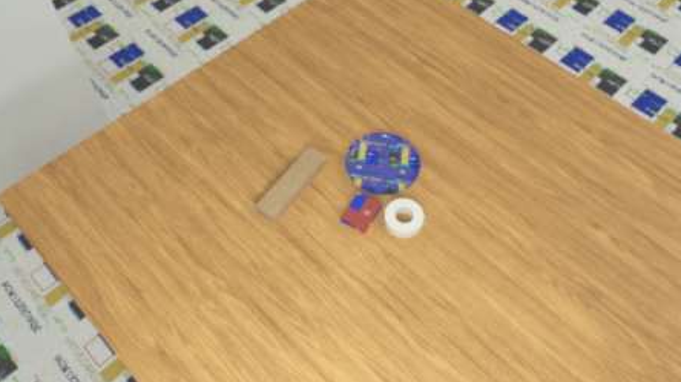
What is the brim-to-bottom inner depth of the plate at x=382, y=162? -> Approximately 9 mm.
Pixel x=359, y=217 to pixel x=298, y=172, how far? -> Approximately 135 mm.
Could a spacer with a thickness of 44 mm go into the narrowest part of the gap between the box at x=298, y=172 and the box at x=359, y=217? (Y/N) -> Y.
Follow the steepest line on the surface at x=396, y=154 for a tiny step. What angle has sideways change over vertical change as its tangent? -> Approximately 89 degrees.
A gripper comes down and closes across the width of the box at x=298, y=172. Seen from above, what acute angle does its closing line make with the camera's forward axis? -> Approximately 55 degrees.
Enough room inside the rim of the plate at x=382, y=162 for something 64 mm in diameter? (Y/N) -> Y.
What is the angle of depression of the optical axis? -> Approximately 58 degrees.
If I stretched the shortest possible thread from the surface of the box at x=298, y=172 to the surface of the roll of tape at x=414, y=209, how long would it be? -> Approximately 143 mm.
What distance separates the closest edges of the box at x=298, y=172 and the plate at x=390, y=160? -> Approximately 32 mm.
